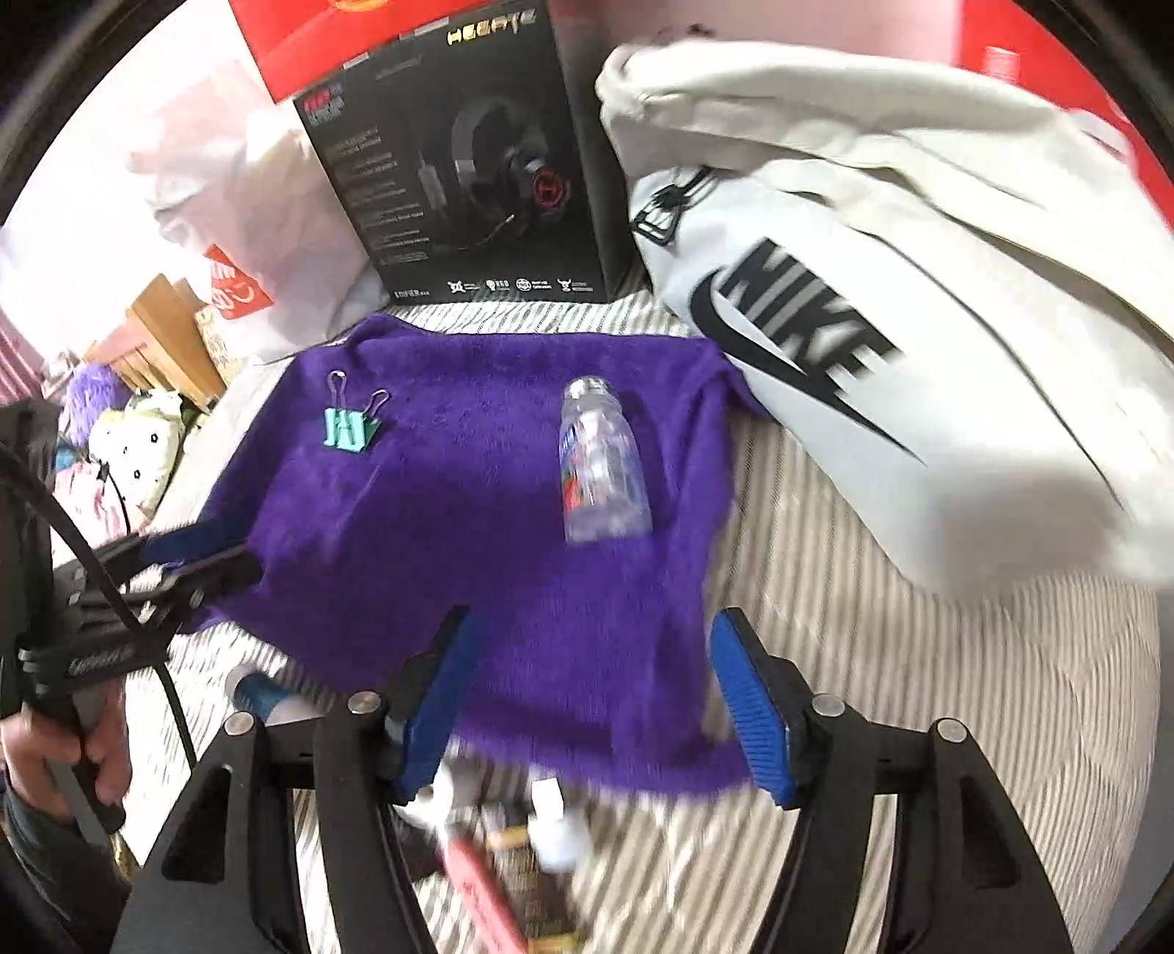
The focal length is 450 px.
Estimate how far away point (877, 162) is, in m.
0.120
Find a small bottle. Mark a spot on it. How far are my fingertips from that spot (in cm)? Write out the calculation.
Where the fingertips would meet: pixel (601, 623), depth: about 12.9 cm
Small bottle: pixel (605, 498), depth: about 18.5 cm
Ahead = object depth - fingertip depth = 18.5 - 12.9 = 5.6 cm
Right of the fingertips: about 0.2 cm
Down from the fingertips: about -3.6 cm
Distance = sqrt(ahead^2 + right^2 + down^2) = sqrt(5.6^2 + 0.2^2 + (-3.6)^2) = 6.7 cm
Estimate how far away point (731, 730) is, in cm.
16.4
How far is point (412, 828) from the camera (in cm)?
15.3
